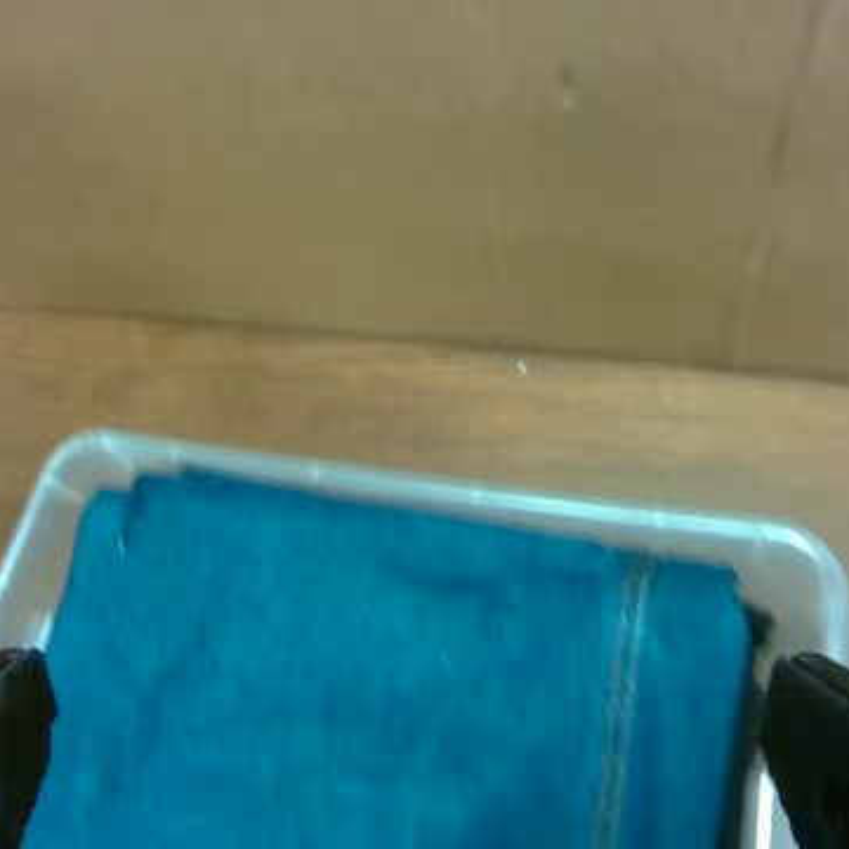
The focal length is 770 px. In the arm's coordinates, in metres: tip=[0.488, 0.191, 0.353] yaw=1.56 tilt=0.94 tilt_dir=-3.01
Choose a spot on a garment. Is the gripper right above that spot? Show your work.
Garment: at (357, 673)
Spot straight below the gripper: (526, 791)
Offset right in the image ≈ -0.071 m
Offset up in the image ≈ 0.047 m
Image right, in the arm's axes = (cos(yaw), sin(yaw)) = (cos(1.56), sin(1.56)) = (0.011, 1.000)
Image up, in the arm's axes = (-sin(yaw), cos(yaw)) = (-1.000, 0.011)
Move = offset right · image right + offset up · image up = -0.071 · (0.011, 1.000) + 0.047 · (-1.000, 0.011) = (-0.048, -0.070) m
Goal = tip + move = (0.488, 0.191) + (-0.048, -0.070) = (0.440, 0.121) m
Distance to move = √((-0.048)² + (-0.070)²) = 0.085 m
Lined up (within 0.02 m)? 0.085 ≥ 0.02, so no
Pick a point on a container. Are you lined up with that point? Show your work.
Container: at (793, 581)
Spot straight below the gripper: (526, 791)
Offset right in the image ≈ 0.113 m
Offset up in the image ≈ 0.076 m
Image right, in the arm's axes = (cos(yaw), sin(yaw)) = (cos(1.56), sin(1.56)) = (0.011, 1.000)
Image up, in the arm's axes = (-sin(yaw), cos(yaw)) = (-1.000, 0.011)
Move = offset right · image right + offset up · image up = 0.113 · (0.011, 1.000) + 0.076 · (-1.000, 0.011) = (-0.075, 0.114) m
Goal = tip + move = (0.488, 0.191) + (-0.075, 0.114) = (0.413, 0.305) m
Distance to move = √((-0.075)² + 0.114²) = 0.136 m
Lined up (within 0.02 m)? 0.136 ≥ 0.02, so no
